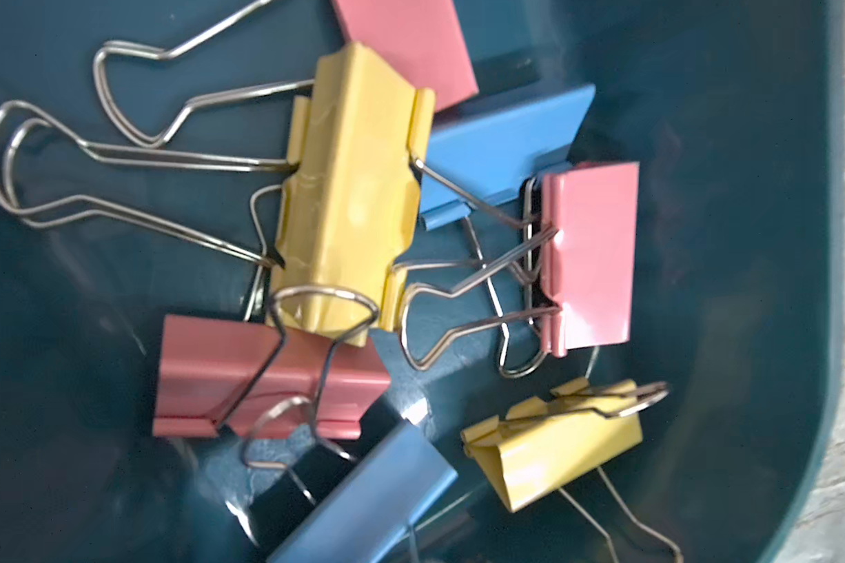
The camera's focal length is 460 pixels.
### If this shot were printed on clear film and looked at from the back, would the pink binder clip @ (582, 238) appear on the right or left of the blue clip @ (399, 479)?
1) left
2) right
1

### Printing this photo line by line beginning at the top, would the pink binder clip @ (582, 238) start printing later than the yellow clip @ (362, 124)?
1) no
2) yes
2

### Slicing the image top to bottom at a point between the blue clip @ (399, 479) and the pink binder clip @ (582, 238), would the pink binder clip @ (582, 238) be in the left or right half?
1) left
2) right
2

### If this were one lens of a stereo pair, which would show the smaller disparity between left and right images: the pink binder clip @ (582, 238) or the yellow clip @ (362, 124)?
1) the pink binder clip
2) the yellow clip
1

